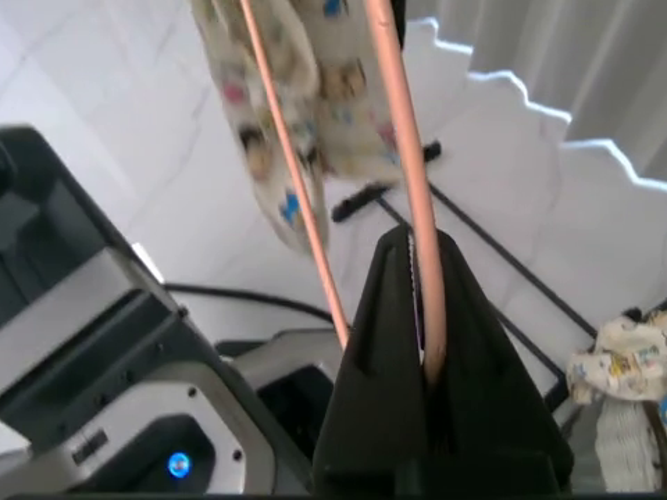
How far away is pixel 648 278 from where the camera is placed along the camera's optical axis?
110.1 centimetres

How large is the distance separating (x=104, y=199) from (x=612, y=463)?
137.0 centimetres

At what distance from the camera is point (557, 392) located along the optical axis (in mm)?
975

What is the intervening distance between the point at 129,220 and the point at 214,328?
0.43 metres

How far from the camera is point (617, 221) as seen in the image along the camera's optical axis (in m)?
1.19

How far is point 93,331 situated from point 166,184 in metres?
1.05

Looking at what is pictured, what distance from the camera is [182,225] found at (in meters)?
1.29

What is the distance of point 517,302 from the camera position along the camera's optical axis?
3.634 ft

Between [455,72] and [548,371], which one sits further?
[455,72]

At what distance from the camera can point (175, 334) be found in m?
0.39

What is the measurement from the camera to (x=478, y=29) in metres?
1.37

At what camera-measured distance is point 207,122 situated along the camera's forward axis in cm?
147.5

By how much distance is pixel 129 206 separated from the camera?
133.4 centimetres

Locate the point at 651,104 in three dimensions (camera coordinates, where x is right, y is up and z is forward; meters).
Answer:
(0.849, 0.390, 1.114)

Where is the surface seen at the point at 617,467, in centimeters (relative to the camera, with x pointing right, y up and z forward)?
(40.0, -30.8, 59.1)

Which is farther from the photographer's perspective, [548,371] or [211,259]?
[211,259]

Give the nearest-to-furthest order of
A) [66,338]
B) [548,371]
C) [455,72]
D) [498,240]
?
[66,338]
[548,371]
[498,240]
[455,72]

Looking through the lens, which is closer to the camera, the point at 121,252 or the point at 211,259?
the point at 121,252

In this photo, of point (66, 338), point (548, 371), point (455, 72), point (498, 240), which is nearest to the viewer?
point (66, 338)

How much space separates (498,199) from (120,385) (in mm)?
1131

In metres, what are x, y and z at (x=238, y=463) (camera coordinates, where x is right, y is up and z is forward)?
(-0.067, -0.152, 0.324)

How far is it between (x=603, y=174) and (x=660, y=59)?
340 mm

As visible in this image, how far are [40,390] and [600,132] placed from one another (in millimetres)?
1448
